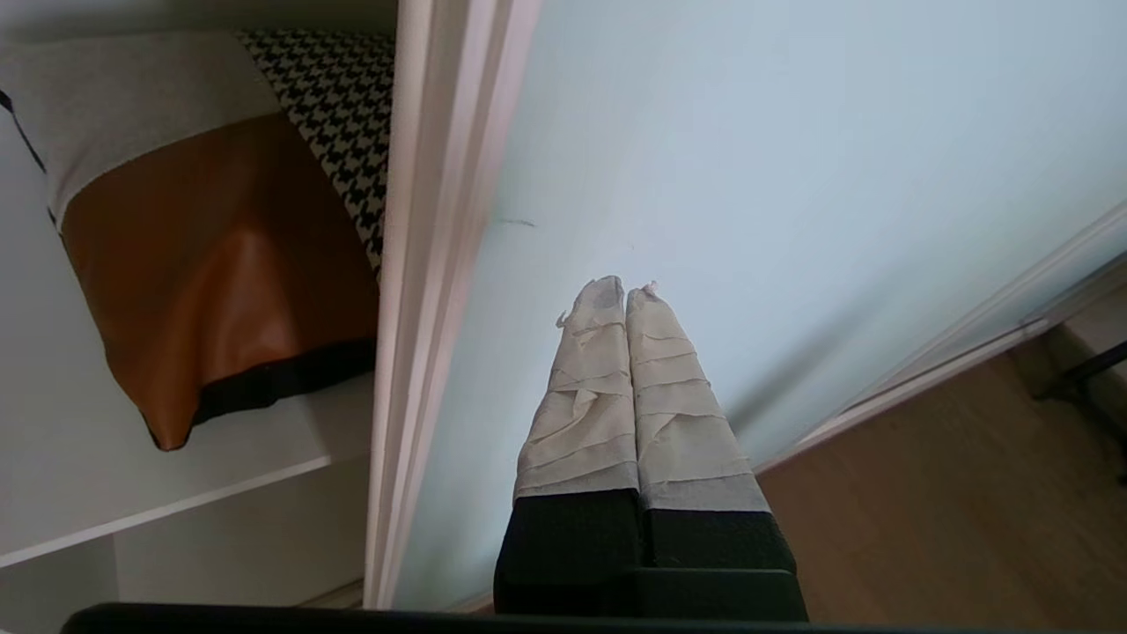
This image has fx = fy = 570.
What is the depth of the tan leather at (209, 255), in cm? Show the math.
Actual size ≈ 19.1 cm
Edges: (152, 152), (268, 361)
Size in the image = sqrt((268 - 152)^2 + (361 - 152)^2) = 239 px
Distance from the camera = focal length * actual size / size in the image = 570 * 19.1 / 239 = 45.6 cm
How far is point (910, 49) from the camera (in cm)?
21.8
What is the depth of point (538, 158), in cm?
16.7
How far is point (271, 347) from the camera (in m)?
0.456
